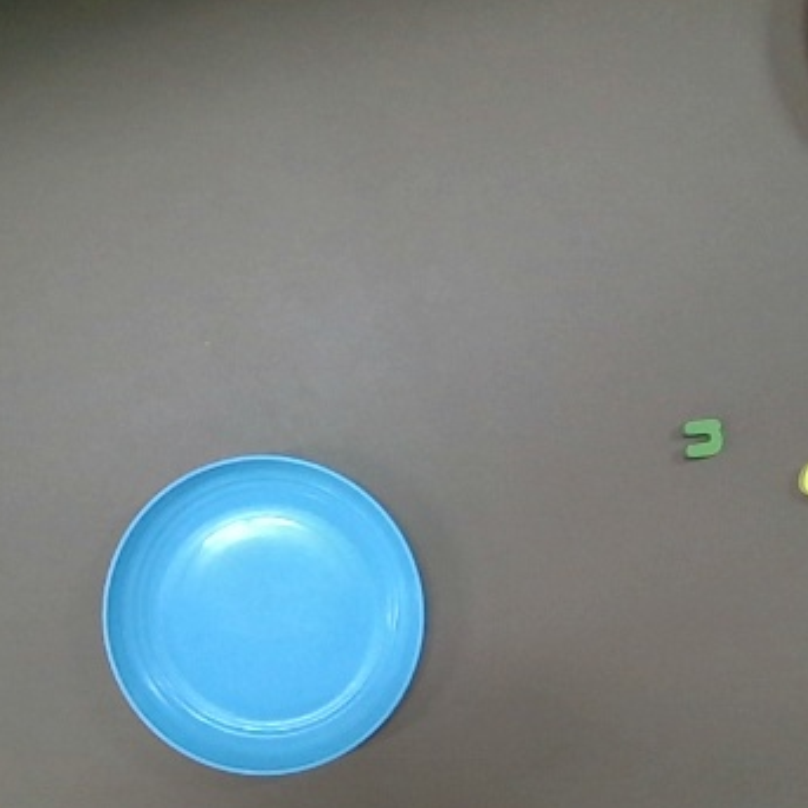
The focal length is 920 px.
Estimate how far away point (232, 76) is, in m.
0.58
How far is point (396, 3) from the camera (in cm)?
58.2
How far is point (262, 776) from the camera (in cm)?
59.0
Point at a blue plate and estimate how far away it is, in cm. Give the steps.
Pixel: (265, 594)
Opposite edges: (150, 502), (376, 728)
Apparent size = √((376 − 150)² + (728 − 502)²) = 320 px
Actual size ≈ 19.9 cm
Depth = focal length × actual size / apparent size = 920 × 19.9 / 320 = 57.2 cm
